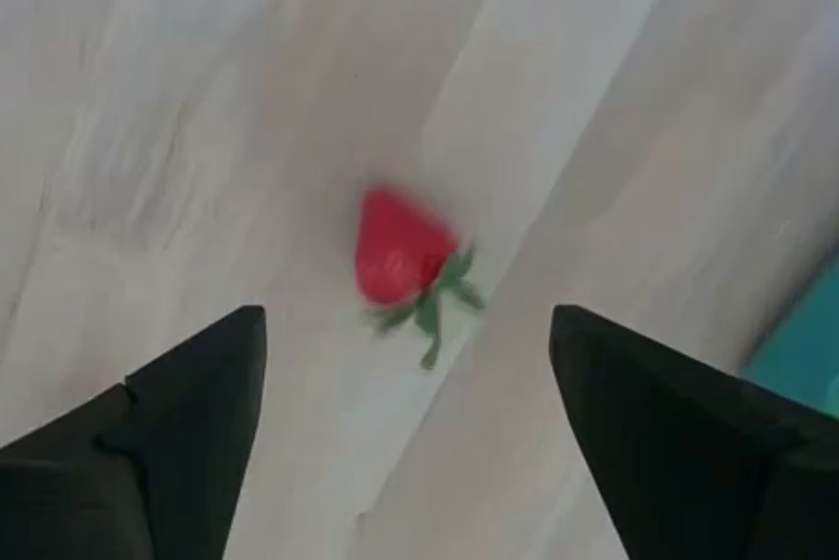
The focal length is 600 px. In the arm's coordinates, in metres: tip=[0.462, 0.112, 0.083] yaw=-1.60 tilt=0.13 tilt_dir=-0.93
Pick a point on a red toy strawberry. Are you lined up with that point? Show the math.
Red toy strawberry: pixel (403, 252)
Spot straight below the gripper: (376, 247)
Gap right in the image ≈ 0.007 m
Gap up in the image ≈ 0.000 m
Image right, in the arm's axes = (cos(yaw), sin(yaw)) = (cos(-1.60), sin(-1.60)) = (-0.029, -1.000)
Image up, in the arm's axes = (-sin(yaw), cos(yaw)) = (1.000, -0.029)
Move = gap right · image right + gap up · image up = 0.007 · (-0.029, -1.000) + 0.000 · (1.000, -0.029) = (0.000, -0.007) m
New position = tip + move = (0.462, 0.112) + (0.000, -0.007) = (0.462, 0.105) m
Length of the move = √(0.000² + (-0.007)²) = 0.007 m
Lined up (within 0.02 m)? 0.007 < 0.02, so yes
